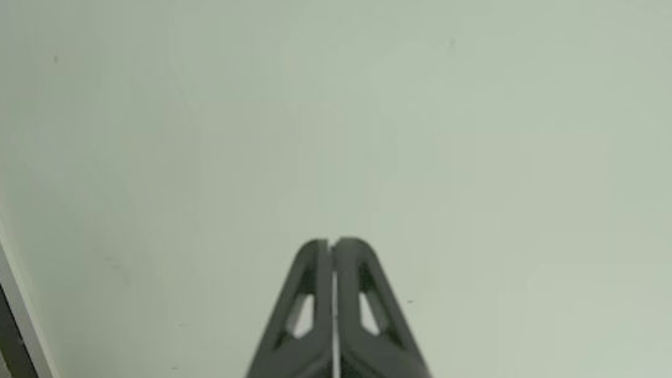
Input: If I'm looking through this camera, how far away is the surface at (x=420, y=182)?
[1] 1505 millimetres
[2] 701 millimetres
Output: 2
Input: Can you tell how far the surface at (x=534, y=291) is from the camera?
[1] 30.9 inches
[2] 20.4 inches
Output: 1
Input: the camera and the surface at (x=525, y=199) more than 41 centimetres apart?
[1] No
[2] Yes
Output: 2
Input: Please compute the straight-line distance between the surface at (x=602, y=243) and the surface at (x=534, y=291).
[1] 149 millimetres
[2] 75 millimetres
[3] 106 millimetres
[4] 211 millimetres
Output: 3
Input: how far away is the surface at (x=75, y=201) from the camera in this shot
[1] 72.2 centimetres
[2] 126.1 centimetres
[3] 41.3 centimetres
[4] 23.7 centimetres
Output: 1
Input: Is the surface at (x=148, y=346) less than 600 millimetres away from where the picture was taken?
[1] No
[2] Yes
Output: 1
